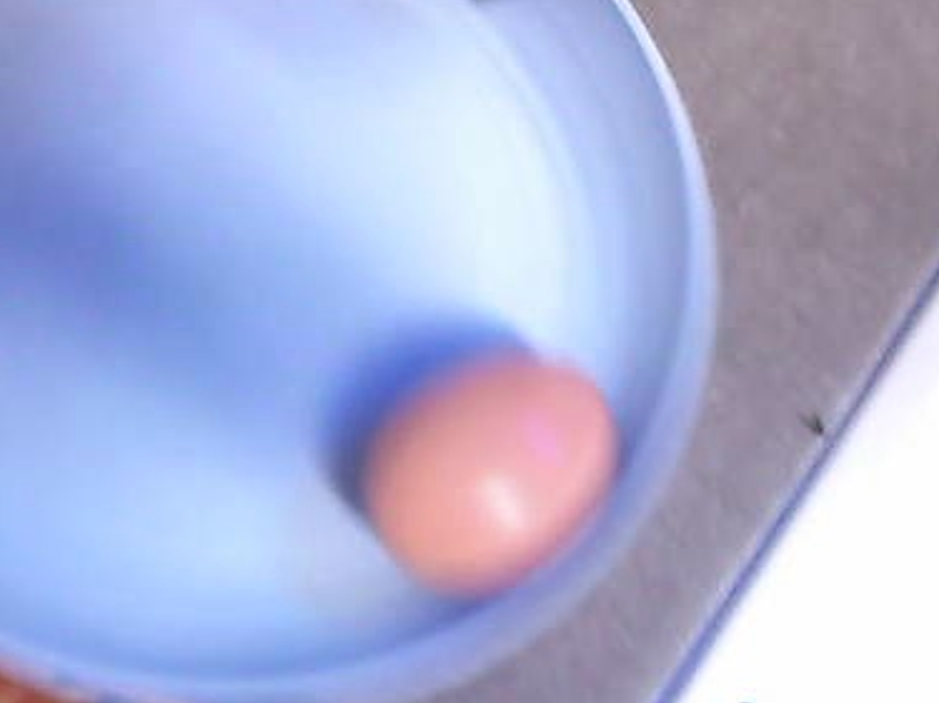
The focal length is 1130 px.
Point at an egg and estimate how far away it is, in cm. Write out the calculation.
Location: (489, 471)
Opposite edges: (383, 547), (600, 390)
Size in pixels = sqrt((600 - 383)^2 + (547 - 390)^2) = 268 px
True size ≈ 5.6 cm
Depth = focal length * true size / size in pixels = 1130 * 5.6 / 268 = 23.6 cm
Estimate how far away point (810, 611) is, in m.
0.336
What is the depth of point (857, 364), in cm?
34.4
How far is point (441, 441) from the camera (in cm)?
22.4
